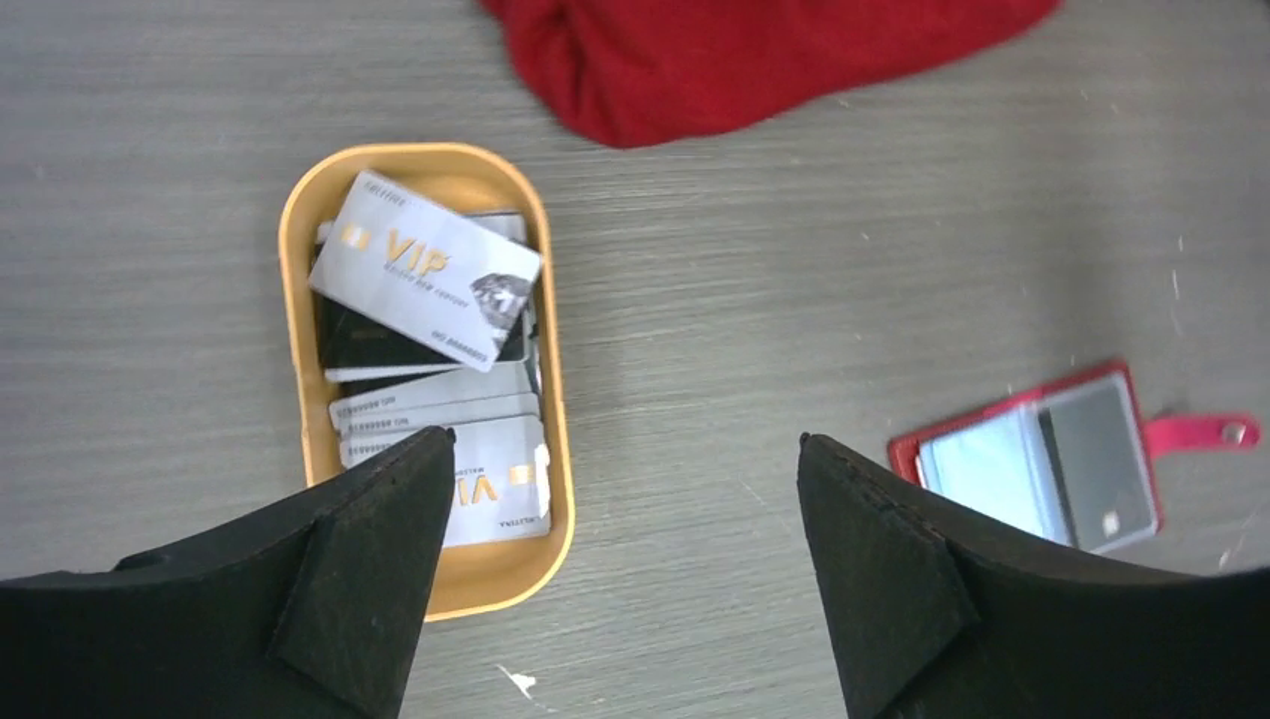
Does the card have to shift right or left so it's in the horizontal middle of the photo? Right
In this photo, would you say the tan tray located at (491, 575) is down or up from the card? Down
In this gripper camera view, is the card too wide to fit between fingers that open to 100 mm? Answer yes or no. No
